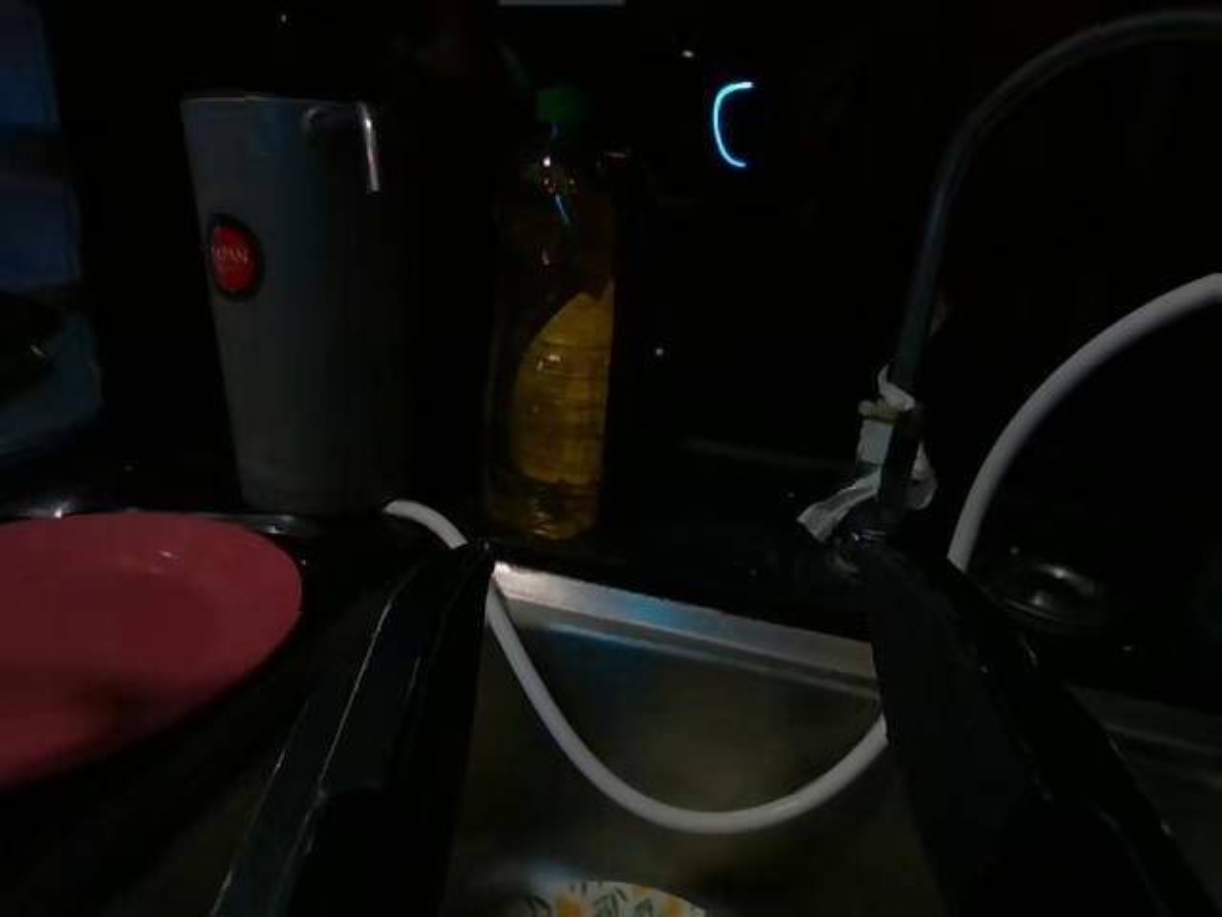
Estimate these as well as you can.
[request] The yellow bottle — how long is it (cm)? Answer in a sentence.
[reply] The span of the yellow bottle along its longest direction is 25.9 cm.
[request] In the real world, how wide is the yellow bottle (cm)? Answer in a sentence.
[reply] The yellow bottle is roughly 7.0 cm across.
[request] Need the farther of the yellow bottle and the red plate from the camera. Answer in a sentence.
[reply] Seen from the camera, of the yellow bottle and the red plate the further one is the yellow bottle.
